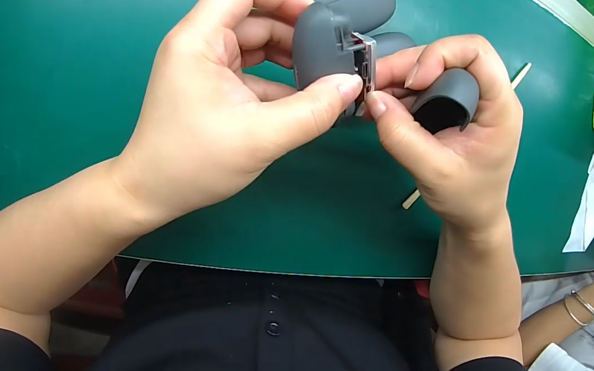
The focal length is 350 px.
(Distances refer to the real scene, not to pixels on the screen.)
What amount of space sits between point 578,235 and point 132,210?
51.0 centimetres

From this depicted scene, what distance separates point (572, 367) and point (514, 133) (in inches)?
15.67

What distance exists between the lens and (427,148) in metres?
0.159

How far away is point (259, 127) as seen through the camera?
0.440 ft

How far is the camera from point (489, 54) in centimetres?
13.3

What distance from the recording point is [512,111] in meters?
0.142

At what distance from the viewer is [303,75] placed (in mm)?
153

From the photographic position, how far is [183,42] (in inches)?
4.87

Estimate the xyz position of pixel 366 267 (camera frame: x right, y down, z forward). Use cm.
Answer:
(5.9, 7.0, 28.3)

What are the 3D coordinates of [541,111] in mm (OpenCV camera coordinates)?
(258, -79, 289)

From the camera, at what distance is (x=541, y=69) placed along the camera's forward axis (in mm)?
271

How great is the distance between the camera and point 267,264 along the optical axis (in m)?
0.267

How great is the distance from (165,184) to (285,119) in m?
0.057

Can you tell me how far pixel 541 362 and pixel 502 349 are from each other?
18.4 centimetres

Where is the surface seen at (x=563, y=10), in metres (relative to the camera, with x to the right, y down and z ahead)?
(0.288, -0.191, 0.251)

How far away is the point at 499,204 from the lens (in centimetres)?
17.4
